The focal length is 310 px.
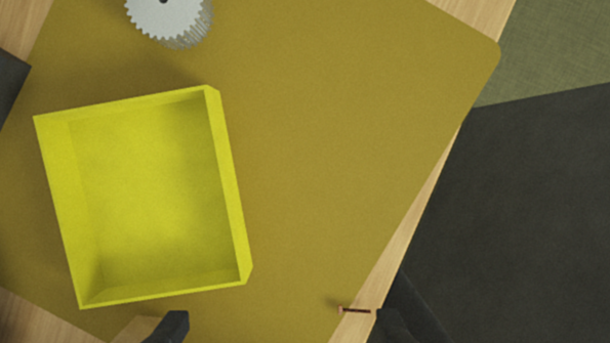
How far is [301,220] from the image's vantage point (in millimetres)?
227

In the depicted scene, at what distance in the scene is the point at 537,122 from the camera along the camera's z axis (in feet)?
2.080

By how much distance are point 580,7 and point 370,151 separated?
1.107m

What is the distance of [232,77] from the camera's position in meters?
0.217

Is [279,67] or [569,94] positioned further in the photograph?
[569,94]

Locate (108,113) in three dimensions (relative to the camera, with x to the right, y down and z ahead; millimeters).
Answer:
(-138, -41, 213)

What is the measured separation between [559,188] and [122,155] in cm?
63.8

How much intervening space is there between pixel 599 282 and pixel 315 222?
0.434m

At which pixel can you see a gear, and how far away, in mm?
(172, 16), 190 mm

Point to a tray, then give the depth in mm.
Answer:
(146, 197), 223 mm

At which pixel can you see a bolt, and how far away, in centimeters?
(352, 310), 22.8 centimeters

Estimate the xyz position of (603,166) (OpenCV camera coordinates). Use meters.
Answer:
(0.444, -0.007, 0.465)

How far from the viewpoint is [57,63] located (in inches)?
8.53

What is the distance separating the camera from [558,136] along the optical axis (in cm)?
56.8

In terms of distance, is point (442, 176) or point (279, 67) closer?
point (279, 67)

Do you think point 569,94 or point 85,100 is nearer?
point 85,100

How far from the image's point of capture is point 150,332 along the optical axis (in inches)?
8.58

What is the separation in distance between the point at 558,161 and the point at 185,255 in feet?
2.060

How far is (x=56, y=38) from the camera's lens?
21.5cm

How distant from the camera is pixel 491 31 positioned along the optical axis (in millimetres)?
213
